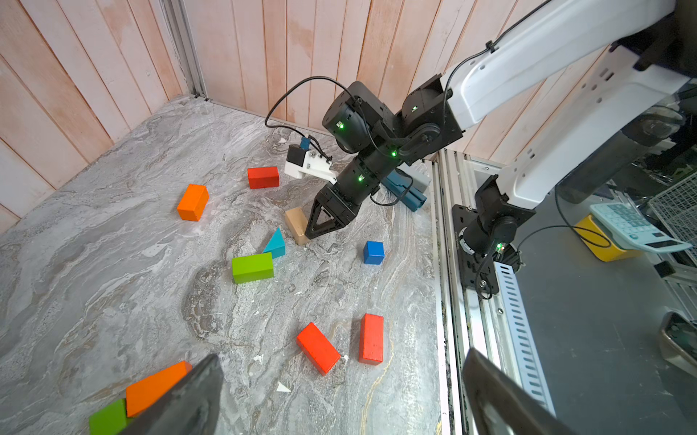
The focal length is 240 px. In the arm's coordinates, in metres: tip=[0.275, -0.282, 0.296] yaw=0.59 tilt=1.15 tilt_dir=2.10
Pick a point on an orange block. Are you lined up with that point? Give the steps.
Orange block: pixel (154, 388)
Going straight down, the gripper lands at: (314, 409)
Offset right in the picture ≈ -0.183 m
Offset up in the picture ≈ 0.016 m
Picture right, in the arm's axes = (cos(yaw), sin(yaw)) = (cos(0.59), sin(0.59)) = (0.831, 0.556)
Picture up, in the arm's axes = (-sin(yaw), cos(yaw)) = (-0.556, 0.831)
Move = offset right × picture right + offset up × picture up = -0.183 × (0.831, 0.556) + 0.016 × (-0.556, 0.831) = (-0.161, -0.088) m
New position = tip + move = (0.275, -0.282) + (-0.161, -0.088) = (0.114, -0.370) m
Distance to move = √((-0.161)² + (-0.088)²) = 0.183 m
Lined up (within 0.02 m)? 0.183 ≥ 0.02, so no
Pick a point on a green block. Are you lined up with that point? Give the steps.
Green block: pixel (107, 418)
Going straight down, the gripper lands at: (314, 409)
Offset right in the picture ≈ -0.219 m
Offset up in the picture ≈ -0.010 m
Picture right, in the arm's axes = (cos(yaw), sin(yaw)) = (cos(0.59), sin(0.59)) = (0.831, 0.556)
Picture up, in the arm's axes = (-sin(yaw), cos(yaw)) = (-0.556, 0.831)
Move = offset right × picture right + offset up × picture up = -0.219 × (0.831, 0.556) + (-0.010) × (-0.556, 0.831) = (-0.176, -0.130) m
New position = tip + move = (0.275, -0.282) + (-0.176, -0.130) = (0.099, -0.412) m
Distance to move = √((-0.176)² + (-0.130)²) = 0.219 m
Lined up (within 0.02 m)? 0.219 ≥ 0.02, so no
